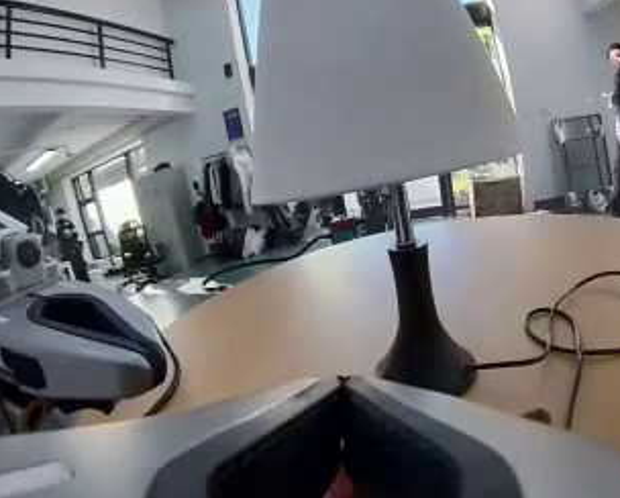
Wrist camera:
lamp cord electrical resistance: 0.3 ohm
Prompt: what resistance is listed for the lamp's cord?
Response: The lamp cord's resistance is listed as 0.3 ohm.

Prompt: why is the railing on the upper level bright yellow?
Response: It's not yellow, it's black.

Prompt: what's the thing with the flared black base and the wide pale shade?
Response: It's a table lamp.

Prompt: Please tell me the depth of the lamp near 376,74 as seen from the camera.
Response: 0.14 metres

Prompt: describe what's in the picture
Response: A lamp with a white shade stands on a light wooden table in front of a gripper, with another robot part at the left and clothes on a rack, an office chair and large windows in the room behind.

